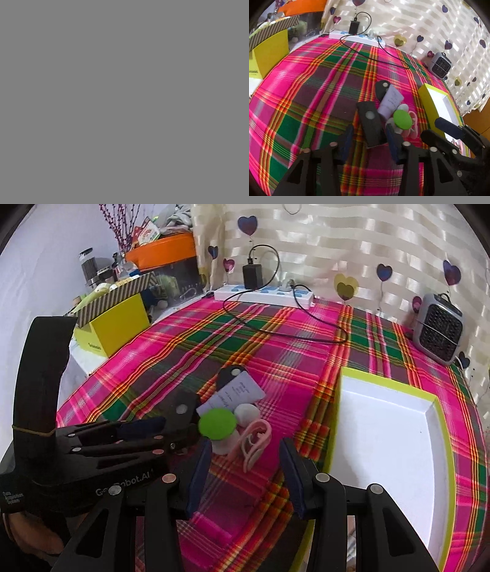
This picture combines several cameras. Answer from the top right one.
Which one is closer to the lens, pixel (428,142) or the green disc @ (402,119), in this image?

pixel (428,142)

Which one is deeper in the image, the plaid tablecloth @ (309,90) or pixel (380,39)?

pixel (380,39)

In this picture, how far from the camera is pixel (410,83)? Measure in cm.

24.5 centimeters

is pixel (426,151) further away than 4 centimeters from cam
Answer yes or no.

yes

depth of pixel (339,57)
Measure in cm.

22.5 centimeters

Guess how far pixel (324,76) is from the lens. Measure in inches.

6.7 inches

